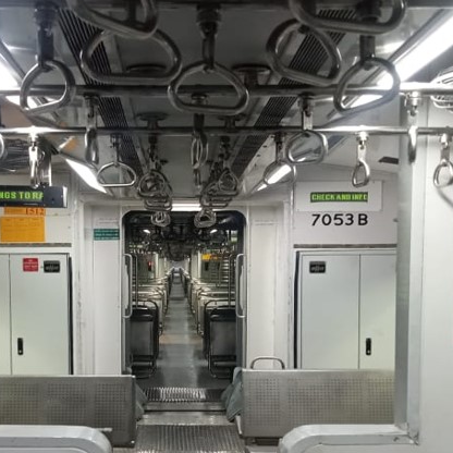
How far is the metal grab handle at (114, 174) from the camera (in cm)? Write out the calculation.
Endpoints: (97, 175), (137, 175)
True size ≈ 19.2 cm
Size in the image = 137 − 97 = 40 px
Focal length ≈ 600 px
Depth = focal length × true size ÷ size in the image = 600 × 19.2 ÷ 40 = 288.0 cm
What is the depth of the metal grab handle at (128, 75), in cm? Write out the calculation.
Endpoints: (78, 59), (181, 57)
True size ≈ 26.4 cm
Size in the image = √((181 − 78)² + (59 − 57)²) = 103 px
Depth = focal length × true size ÷ size in the image = 600 × 26.4 ÷ 103 = 153.8 cm
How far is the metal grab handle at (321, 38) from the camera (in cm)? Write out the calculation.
Endpoints: (267, 41), (341, 70)
True size ≈ 21.8 cm
Size in the image = √((341 − 267)² + (70 − 41)²) = 79 px
Depth = focal length × true size ÷ size in the image = 600 × 21.8 ÷ 79 = 165.6 cm
